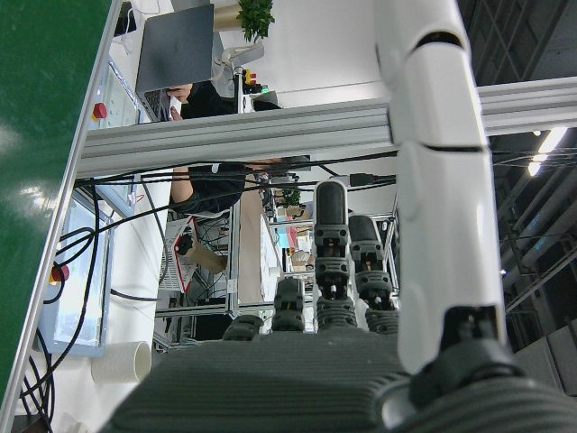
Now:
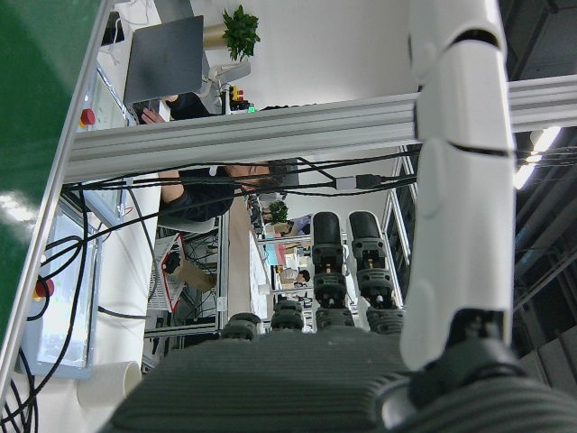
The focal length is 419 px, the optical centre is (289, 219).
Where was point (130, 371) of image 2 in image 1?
[140, 351]
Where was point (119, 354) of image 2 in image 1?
[131, 334]
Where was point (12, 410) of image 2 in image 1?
[31, 385]
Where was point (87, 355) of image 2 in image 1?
[100, 335]
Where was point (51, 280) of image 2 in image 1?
[66, 266]
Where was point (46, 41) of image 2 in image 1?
[57, 55]
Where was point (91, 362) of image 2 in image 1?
[104, 341]
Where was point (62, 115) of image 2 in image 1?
[73, 123]
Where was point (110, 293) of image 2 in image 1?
[122, 277]
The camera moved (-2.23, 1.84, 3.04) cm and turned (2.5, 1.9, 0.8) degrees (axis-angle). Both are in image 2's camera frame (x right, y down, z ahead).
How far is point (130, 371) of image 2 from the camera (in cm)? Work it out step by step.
Same point in image 1: (140, 351)
Lens distortion: small
With the camera's turn undone = (140, 351) rotated by (-2.5, -1.9, -0.8) degrees = (124, 375)
Parallax in x = 124 - 130 = -6 px, too small to triangulate
Depth ≈ 87.9 cm
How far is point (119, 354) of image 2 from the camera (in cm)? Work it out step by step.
Same point in image 1: (131, 334)
Lens distortion: small
With the camera's turn undone = (131, 334) rotated by (-2.5, -1.9, -0.8) degrees = (114, 358)
Parallax in x = 114 - 119 = -5 px, too small to triangulate
Depth ≈ 98.2 cm
